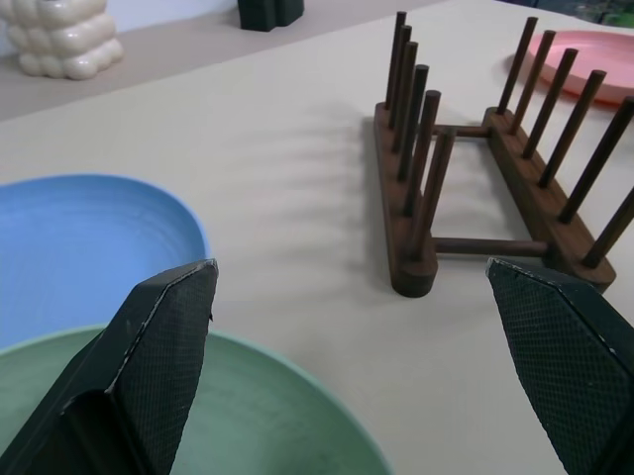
### Can you tell if the rack at (475, 188) is more than 20 centimeters away from the camera?
yes

### I'd like to know the distance between the rack at (475, 188) and the point at (230, 434). Tell me briefly.
Just about 23.0 centimeters.

### distance camera the point at (339, 124)
Tell me briefly.
Roughly 34.8 centimeters.

### What distance separates the point at (388, 406) from the point at (584, 290)? Tell me briefly.
Looks like 10.7 centimeters.

